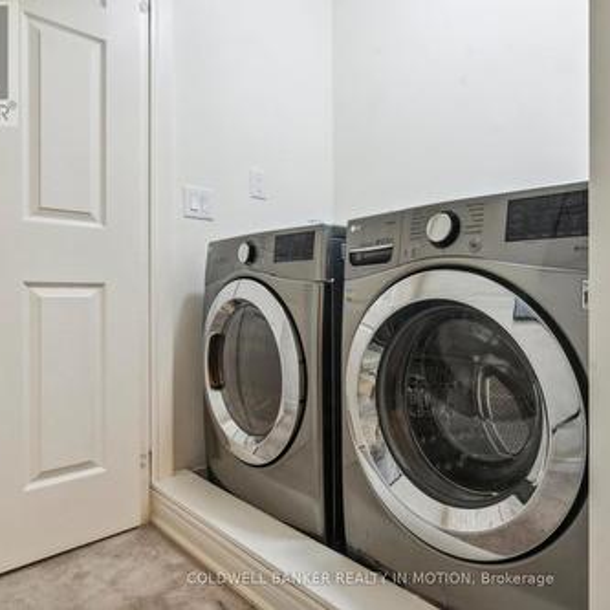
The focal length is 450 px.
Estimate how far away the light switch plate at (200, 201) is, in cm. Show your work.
Opposite edges: (198, 186), (198, 220)
Actual size ≈ 12.0 cm
Size in pixels = 220 - 186 = 34 px
Depth = focal length × actual size / size in pixels = 450 × 12.0 / 34 = 158.8 cm
